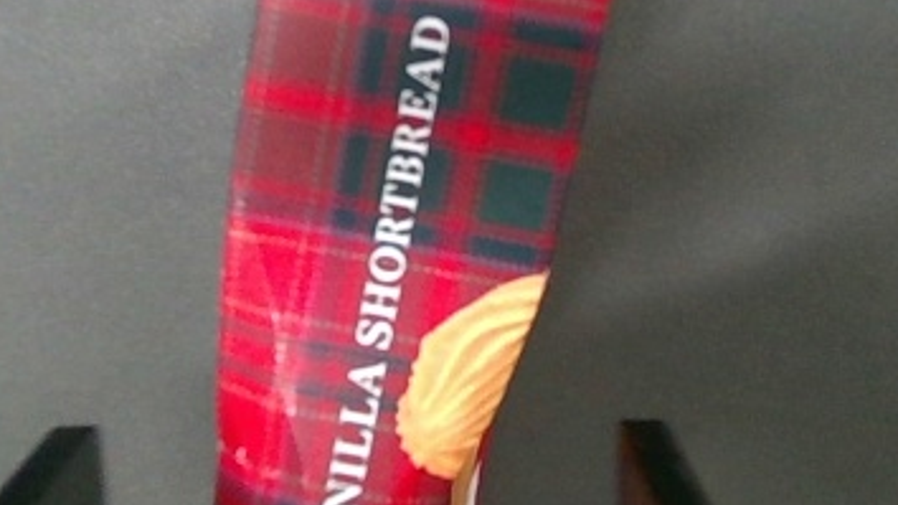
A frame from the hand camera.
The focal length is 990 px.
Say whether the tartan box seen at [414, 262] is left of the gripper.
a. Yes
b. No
b
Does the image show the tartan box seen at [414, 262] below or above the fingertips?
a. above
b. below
a
